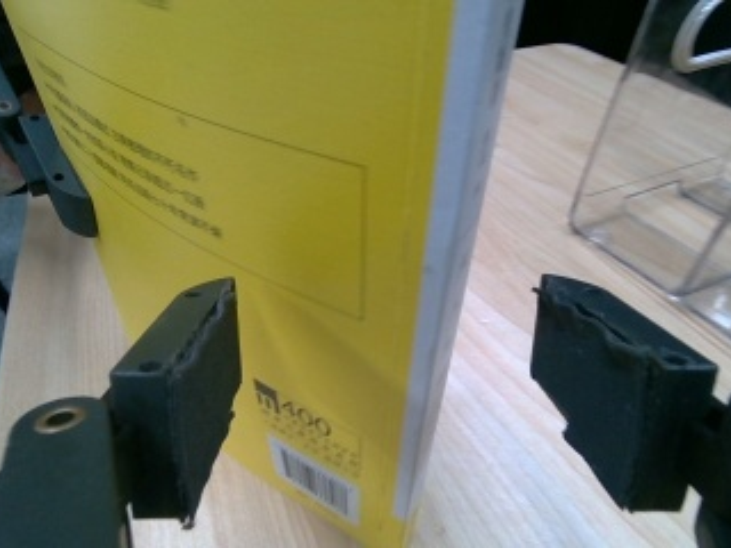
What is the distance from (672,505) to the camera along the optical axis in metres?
0.074

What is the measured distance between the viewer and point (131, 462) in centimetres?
6.4

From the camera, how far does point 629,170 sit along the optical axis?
12.07 inches

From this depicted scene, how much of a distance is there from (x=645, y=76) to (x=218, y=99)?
0.251 m

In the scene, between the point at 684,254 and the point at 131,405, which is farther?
the point at 684,254

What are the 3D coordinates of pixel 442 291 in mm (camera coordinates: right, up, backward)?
(14, -3, -91)

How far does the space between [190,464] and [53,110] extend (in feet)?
0.408

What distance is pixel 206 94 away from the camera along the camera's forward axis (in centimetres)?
9.6

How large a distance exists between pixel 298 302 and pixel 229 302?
3.1cm

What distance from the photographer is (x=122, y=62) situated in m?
0.105

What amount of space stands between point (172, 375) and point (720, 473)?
0.072 meters

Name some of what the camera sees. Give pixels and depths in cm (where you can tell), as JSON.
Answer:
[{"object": "clear organiser", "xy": [707, 172]}, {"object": "yellow back cover", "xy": [263, 172], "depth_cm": 9.9}]

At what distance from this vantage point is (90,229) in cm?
16.5

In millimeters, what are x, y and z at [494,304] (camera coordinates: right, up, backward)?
(69, -16, -269)

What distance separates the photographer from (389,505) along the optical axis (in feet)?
0.479

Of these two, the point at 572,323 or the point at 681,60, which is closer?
the point at 572,323

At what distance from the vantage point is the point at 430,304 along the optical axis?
0.308 ft
